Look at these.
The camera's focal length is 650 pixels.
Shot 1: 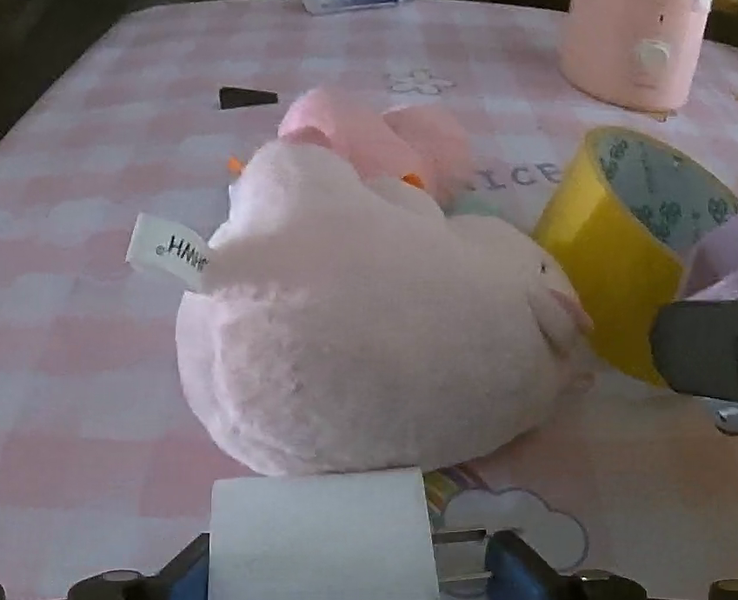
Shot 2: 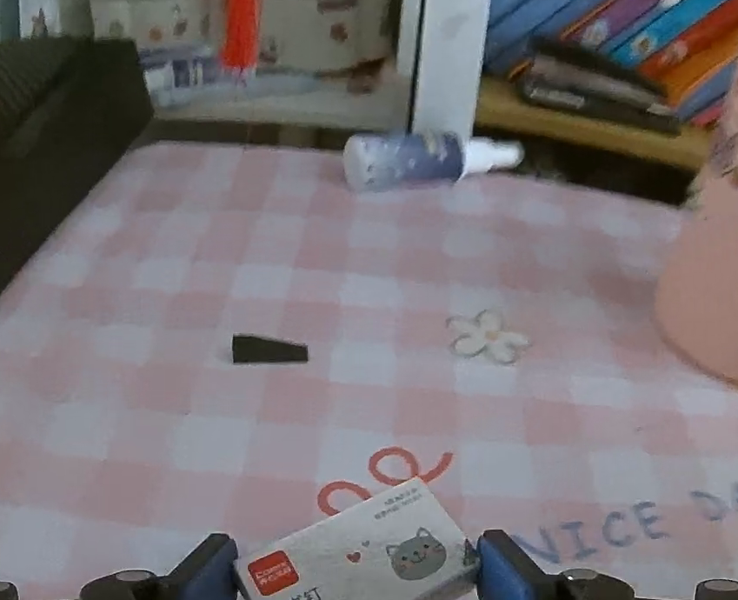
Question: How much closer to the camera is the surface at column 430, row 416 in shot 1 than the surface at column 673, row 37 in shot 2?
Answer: 11.8 in

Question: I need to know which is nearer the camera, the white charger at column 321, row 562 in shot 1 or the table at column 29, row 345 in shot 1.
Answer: the white charger

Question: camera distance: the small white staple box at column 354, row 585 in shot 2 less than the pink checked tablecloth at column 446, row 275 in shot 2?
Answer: yes

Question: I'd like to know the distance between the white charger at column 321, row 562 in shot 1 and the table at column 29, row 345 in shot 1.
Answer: 6.0 in

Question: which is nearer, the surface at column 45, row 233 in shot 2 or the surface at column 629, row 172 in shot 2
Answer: the surface at column 45, row 233 in shot 2

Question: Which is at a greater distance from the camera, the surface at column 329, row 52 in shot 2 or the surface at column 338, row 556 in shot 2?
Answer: the surface at column 329, row 52 in shot 2

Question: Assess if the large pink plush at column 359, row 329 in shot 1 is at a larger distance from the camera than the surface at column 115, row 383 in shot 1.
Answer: no

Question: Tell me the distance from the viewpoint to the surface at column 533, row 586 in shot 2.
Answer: 4.0 in

